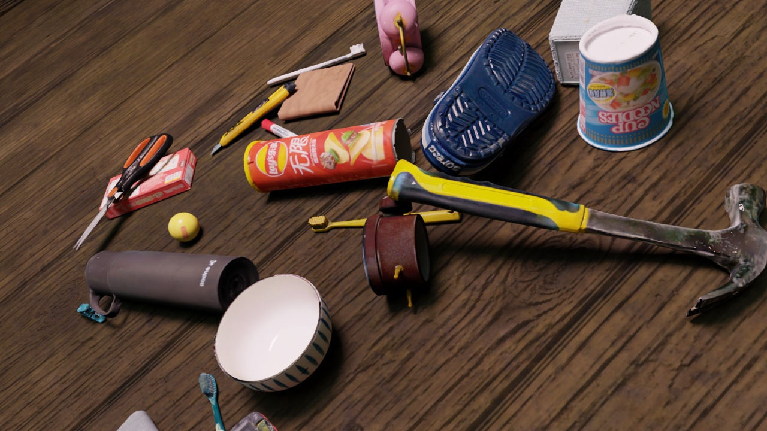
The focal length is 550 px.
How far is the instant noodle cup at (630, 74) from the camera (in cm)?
56.6
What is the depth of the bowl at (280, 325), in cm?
55.1
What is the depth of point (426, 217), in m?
0.631
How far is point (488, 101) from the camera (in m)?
0.589
